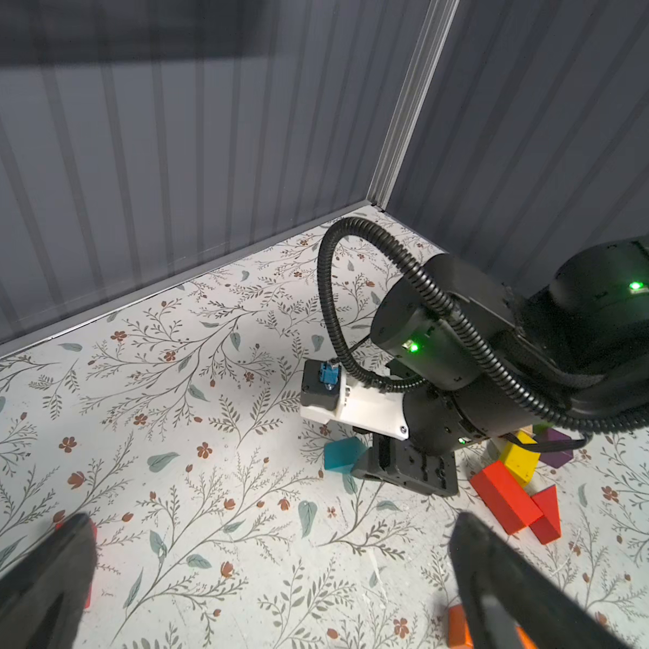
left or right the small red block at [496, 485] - right
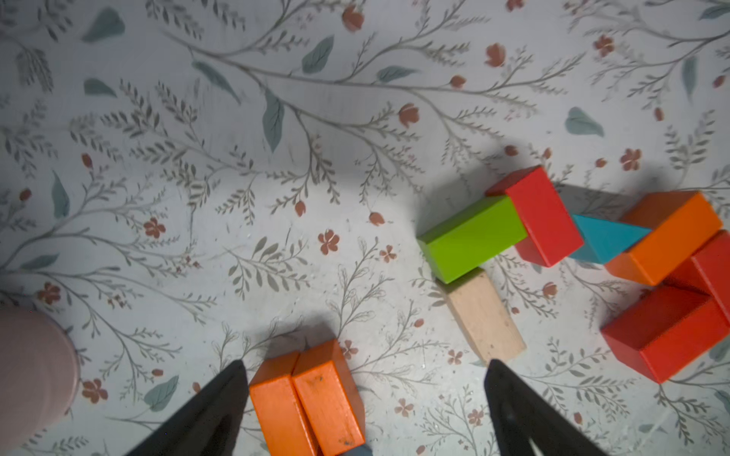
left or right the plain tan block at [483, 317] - right
